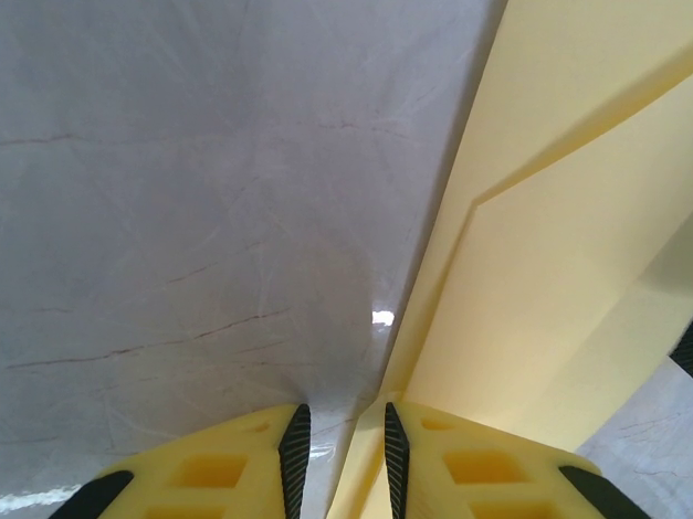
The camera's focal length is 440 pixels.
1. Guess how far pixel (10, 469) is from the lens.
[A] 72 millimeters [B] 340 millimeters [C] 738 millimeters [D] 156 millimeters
A
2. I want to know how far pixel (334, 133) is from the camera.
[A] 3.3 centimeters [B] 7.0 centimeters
B
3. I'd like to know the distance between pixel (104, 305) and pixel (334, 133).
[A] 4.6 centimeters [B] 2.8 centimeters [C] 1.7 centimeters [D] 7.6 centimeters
A
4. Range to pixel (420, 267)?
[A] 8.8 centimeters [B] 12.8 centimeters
A
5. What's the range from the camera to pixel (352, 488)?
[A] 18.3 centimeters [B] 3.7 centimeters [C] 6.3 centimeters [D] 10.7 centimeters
D
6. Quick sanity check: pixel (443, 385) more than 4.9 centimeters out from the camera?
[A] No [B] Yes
B
